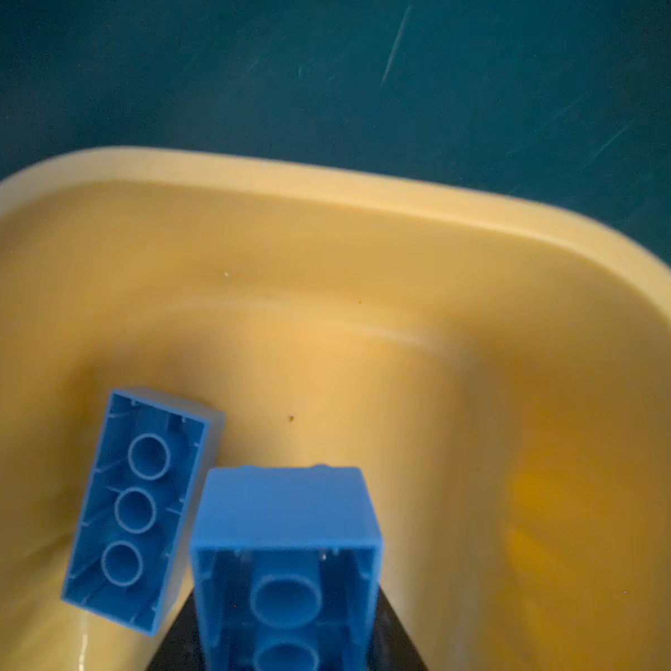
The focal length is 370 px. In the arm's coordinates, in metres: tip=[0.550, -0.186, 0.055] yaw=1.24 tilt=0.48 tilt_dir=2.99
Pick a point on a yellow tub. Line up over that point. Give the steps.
Yellow tub: pixel (448, 339)
Spot straight below the gripper: (281, 583)
Gap right in the image ≈ 0.053 m
Gap up in the image ≈ 0.059 m
Image right, in the arm's axes = (cos(yaw), sin(yaw)) = (cos(1.24), sin(1.24)) = (0.325, 0.946)
Image up, in the arm's axes = (-sin(yaw), cos(yaw)) = (-0.946, 0.325)
Move = gap right × image right + gap up × image up = 0.053 × (0.325, 0.946) + 0.059 × (-0.946, 0.325) = (-0.039, 0.069) m
New position = tip + move = (0.550, -0.186) + (-0.039, 0.069) = (0.511, -0.117) m
Distance to move = √((-0.039)² + 0.069²) = 0.079 m
Lined up to begin with (within 0.02 m)? 0.079 ≥ 0.02, so no
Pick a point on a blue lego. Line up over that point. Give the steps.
Blue lego: pixel (154, 459)
Spot straight below the gripper: (281, 583)
Gap right in the image ≈ -0.044 m
Gap up in the image ≈ 0.023 m
Image right, in the arm's axes = (cos(yaw), sin(yaw)) = (cos(1.24), sin(1.24)) = (0.325, 0.946)
Image up, in the arm's axes = (-sin(yaw), cos(yaw)) = (-0.946, 0.325)
Move = gap right × image right + gap up × image up = -0.044 × (0.325, 0.946) + 0.023 × (-0.946, 0.325) = (-0.036, -0.034) m
New position = tip + move = (0.550, -0.186) + (-0.036, -0.034) = (0.514, -0.220) m
Distance to move = √((-0.036)² + (-0.034)²) = 0.050 m
Lined up to begin with (within 0.02 m)? 0.050 ≥ 0.02, so no
